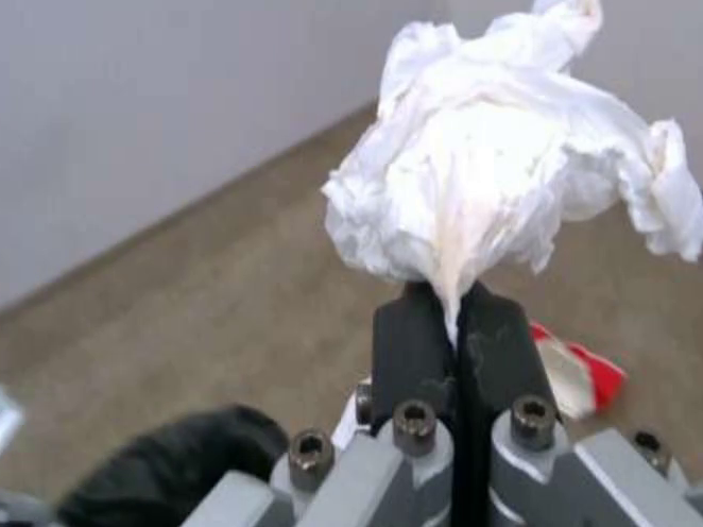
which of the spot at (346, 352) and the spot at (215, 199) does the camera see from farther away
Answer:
Of the spot at (346, 352) and the spot at (215, 199), the one with the larger depth is the spot at (215, 199).
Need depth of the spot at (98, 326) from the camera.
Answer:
Seen from the camera, the spot at (98, 326) lies at a depth of 92.5 centimeters.
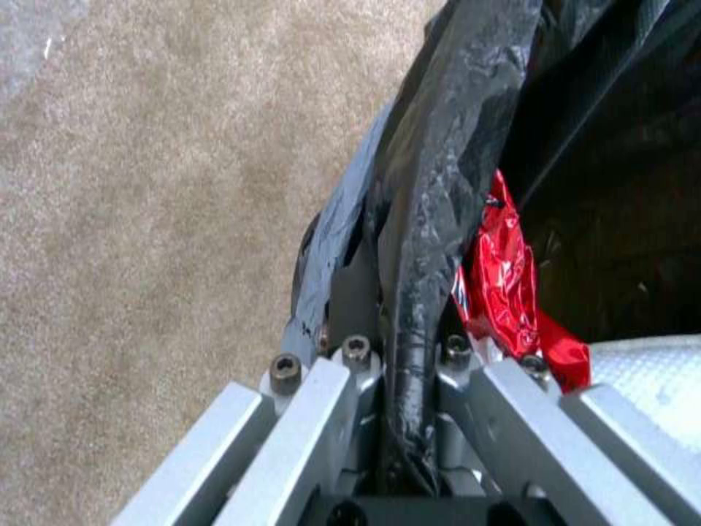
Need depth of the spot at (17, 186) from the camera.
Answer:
Seen from the camera, the spot at (17, 186) lies at a depth of 27.3 centimeters.
